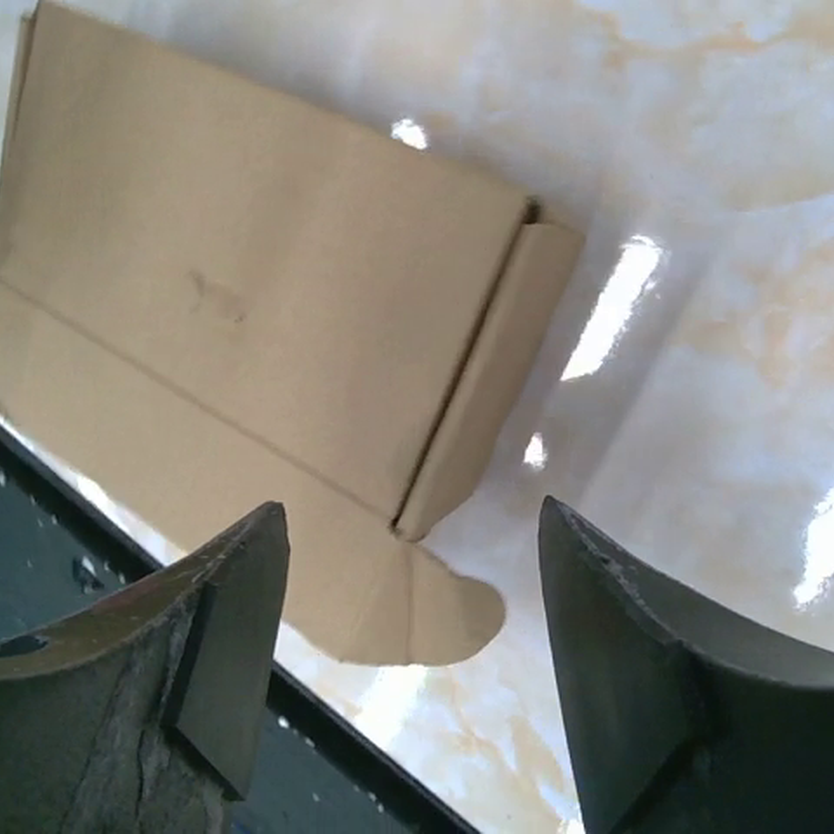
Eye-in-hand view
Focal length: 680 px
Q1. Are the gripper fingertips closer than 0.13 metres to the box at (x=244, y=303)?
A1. Yes.

